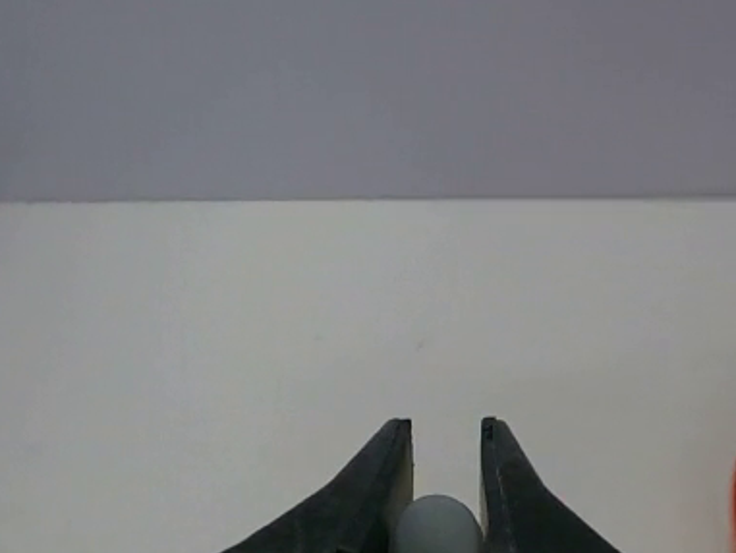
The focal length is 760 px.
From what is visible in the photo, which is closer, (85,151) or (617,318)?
(617,318)

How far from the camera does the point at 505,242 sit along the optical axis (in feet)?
1.84

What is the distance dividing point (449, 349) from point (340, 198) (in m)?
0.20

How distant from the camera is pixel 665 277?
485 millimetres

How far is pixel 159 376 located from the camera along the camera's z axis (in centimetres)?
58.8

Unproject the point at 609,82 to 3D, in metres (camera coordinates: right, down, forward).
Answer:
(0.155, -0.125, 0.483)

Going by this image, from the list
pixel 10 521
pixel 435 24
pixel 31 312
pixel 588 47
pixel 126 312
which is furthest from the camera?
pixel 31 312

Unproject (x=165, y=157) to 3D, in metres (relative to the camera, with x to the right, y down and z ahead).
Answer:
(-0.174, -0.102, 0.702)

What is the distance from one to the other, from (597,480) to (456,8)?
301mm

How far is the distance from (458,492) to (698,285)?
206mm

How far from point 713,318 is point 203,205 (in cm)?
46.4

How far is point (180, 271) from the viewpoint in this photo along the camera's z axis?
2.190ft

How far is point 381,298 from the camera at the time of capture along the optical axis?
1.850ft

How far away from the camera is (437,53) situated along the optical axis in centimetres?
51.7

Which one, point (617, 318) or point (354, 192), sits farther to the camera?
point (354, 192)

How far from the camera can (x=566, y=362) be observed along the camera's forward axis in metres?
0.47

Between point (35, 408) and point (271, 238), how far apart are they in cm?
22.3

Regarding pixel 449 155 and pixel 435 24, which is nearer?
pixel 435 24

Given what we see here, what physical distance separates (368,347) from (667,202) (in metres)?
0.24

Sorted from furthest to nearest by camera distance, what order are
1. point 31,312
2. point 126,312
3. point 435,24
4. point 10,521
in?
point 31,312, point 126,312, point 10,521, point 435,24

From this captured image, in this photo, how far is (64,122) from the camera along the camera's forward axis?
71.8 cm

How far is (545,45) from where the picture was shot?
0.48 m

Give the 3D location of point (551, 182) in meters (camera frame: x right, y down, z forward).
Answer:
(0.137, -0.070, 0.561)
